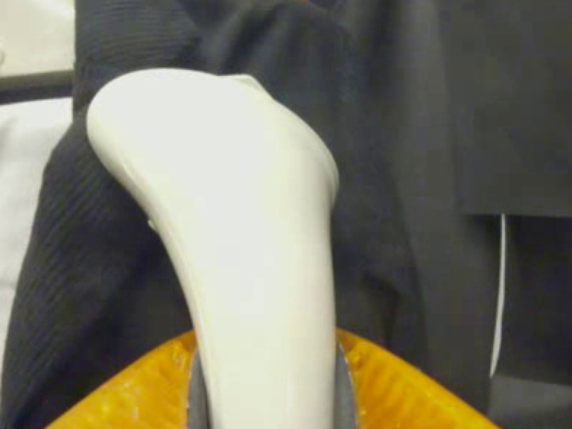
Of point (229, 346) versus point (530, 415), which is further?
point (530, 415)

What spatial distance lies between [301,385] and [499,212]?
0.62 m

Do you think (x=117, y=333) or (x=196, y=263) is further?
(x=117, y=333)

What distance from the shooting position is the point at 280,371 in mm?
112

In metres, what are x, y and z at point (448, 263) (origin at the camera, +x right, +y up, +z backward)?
(0.275, -0.102, -0.767)

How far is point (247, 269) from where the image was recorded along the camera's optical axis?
0.12 m

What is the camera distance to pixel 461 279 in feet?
2.51

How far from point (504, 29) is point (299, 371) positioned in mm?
637

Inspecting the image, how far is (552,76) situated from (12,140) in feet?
1.93

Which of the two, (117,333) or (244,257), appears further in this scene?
(117,333)

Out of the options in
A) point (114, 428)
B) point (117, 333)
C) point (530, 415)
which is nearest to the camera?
point (114, 428)

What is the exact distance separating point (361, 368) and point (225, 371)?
3.6 centimetres

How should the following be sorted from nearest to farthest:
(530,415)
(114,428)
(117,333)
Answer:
(114,428), (117,333), (530,415)

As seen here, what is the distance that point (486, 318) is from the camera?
0.79 metres

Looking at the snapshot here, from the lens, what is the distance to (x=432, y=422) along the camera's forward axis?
0.09m

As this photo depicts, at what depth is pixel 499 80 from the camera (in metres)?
0.60

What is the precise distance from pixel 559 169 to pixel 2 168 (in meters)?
0.59

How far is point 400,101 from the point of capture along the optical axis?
793 mm

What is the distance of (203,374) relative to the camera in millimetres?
117

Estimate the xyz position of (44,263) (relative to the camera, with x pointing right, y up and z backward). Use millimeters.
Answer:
(-84, -23, -149)

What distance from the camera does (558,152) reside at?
0.52 m

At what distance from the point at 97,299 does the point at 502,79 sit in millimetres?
624

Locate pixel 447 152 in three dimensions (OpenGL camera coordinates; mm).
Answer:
(267, 111, -740)
